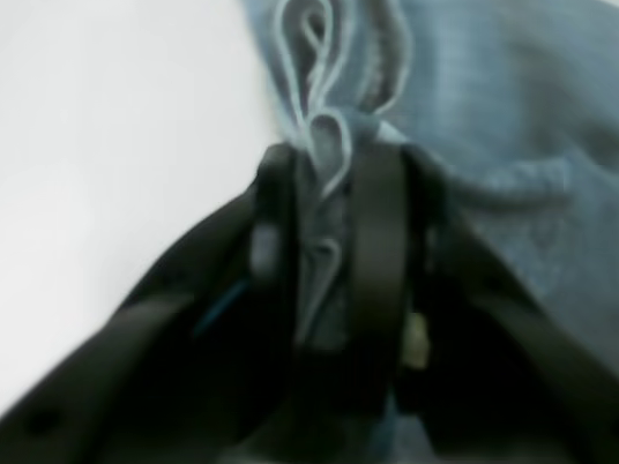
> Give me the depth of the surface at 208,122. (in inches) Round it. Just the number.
8
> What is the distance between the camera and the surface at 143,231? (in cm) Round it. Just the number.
19
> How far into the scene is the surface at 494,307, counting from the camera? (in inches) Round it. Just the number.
3
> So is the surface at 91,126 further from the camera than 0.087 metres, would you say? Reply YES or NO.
YES.
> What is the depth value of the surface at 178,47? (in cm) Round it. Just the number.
19
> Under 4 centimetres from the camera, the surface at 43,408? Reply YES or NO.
NO.
